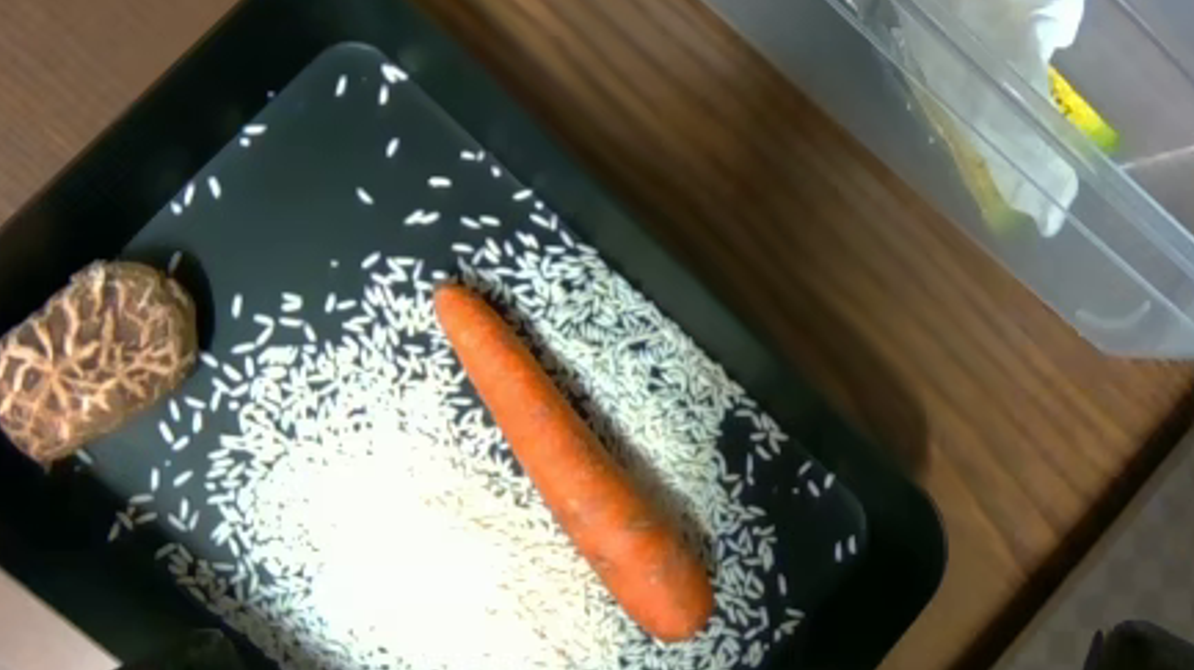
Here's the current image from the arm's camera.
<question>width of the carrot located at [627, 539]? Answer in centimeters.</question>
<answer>Probably around 2.3 centimeters.</answer>
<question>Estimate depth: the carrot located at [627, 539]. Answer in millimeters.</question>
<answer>Roughly 277 millimeters.</answer>
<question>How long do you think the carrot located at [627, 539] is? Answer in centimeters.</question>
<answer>It measures roughly 13.6 centimeters.</answer>
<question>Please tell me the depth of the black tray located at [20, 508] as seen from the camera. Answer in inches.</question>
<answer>10.4 inches, roughly.</answer>
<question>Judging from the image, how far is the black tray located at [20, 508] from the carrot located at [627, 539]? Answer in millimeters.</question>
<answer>They're about 182 millimeters apart.</answer>
